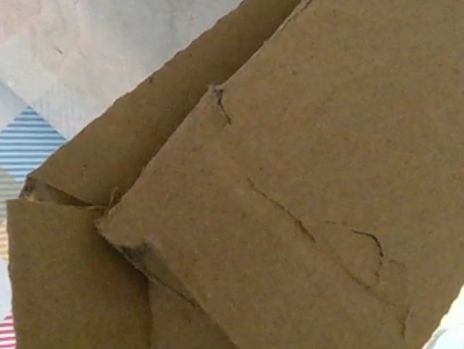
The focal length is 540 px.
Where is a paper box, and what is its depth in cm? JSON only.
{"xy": [308, 181], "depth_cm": 8.4}
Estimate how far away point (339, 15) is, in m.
0.087
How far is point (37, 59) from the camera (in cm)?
52.5
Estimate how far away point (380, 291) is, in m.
0.083
